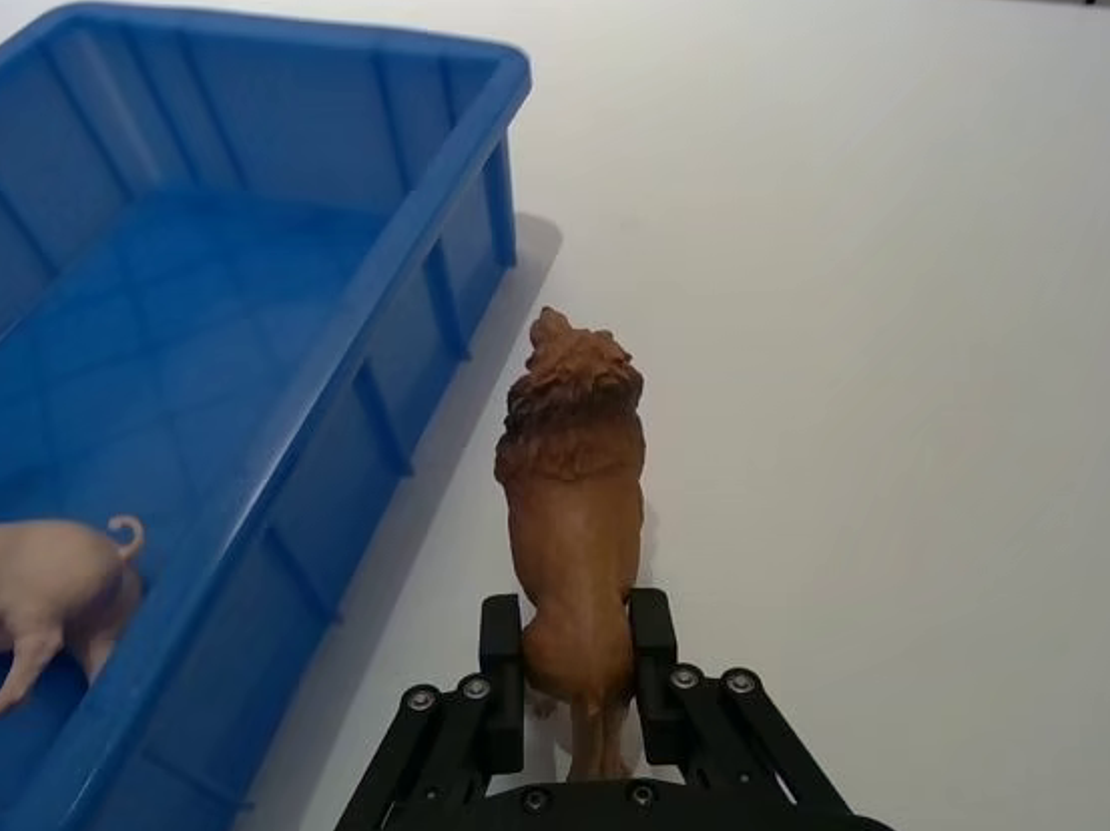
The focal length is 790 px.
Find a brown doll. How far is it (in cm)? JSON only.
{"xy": [571, 472], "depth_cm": 16.9}
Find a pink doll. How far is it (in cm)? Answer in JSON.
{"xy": [13, 589], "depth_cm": 18.1}
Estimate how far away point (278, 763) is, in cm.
18.6
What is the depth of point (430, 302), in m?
0.223
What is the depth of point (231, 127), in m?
0.292
